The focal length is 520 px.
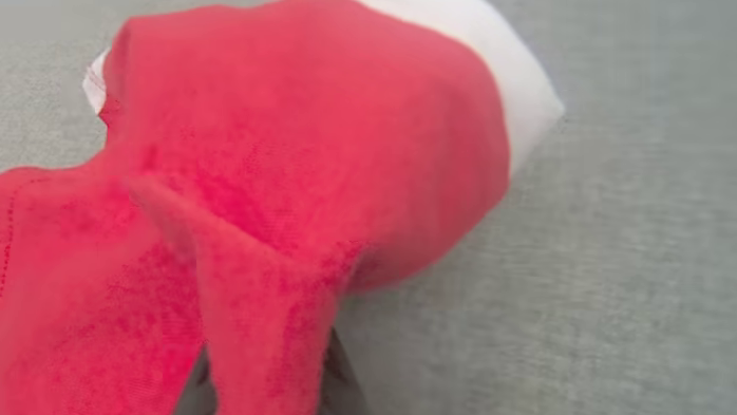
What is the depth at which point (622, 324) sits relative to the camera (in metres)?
0.134

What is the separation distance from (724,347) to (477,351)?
0.051m

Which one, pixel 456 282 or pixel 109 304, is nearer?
pixel 109 304

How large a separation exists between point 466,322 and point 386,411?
0.104ft

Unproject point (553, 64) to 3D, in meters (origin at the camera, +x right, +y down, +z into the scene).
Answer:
(0.061, -0.047, 0.195)

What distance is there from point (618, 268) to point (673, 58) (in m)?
0.079

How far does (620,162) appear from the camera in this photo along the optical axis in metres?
0.163

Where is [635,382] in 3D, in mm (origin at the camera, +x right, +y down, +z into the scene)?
(59, 40, 126)

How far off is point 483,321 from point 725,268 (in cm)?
5.6

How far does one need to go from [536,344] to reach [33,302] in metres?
0.130

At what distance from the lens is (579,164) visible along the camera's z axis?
6.52 inches

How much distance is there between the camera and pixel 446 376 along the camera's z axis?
0.444ft

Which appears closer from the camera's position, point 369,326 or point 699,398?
point 699,398

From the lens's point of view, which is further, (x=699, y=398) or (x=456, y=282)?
(x=456, y=282)

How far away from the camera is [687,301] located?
134mm

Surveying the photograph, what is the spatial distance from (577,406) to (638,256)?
1.68 inches

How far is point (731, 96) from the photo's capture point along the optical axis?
0.169m

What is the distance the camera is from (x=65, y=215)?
13.4cm

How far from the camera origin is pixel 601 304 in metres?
0.138

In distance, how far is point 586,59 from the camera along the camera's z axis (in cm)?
19.2

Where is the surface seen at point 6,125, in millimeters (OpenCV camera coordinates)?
(-216, -52, 283)
